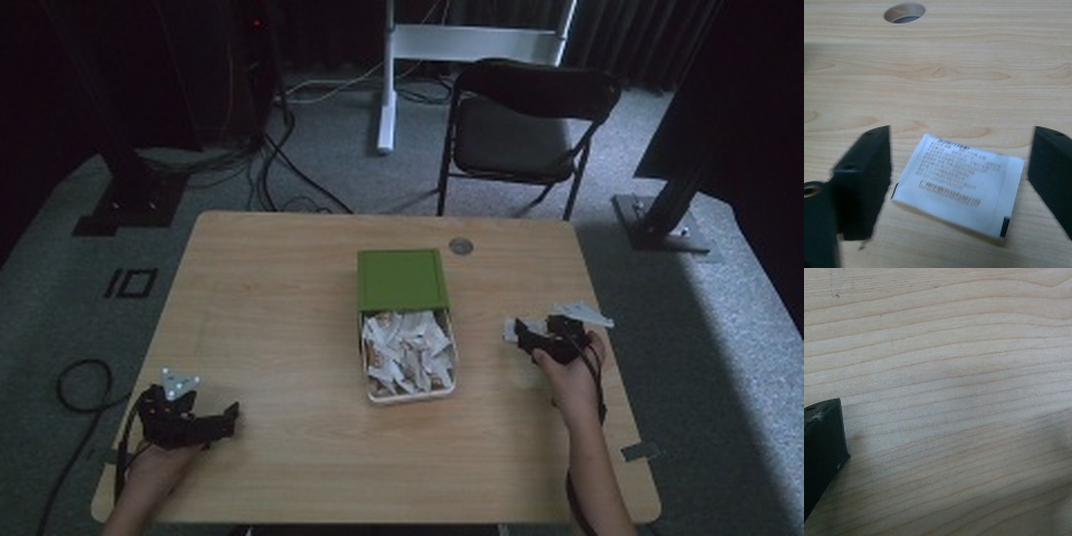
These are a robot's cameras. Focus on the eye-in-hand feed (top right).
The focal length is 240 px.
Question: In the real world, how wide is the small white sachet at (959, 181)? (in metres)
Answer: 0.046

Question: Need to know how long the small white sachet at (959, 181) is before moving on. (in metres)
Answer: 0.065

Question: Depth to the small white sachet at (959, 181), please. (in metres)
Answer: 0.140

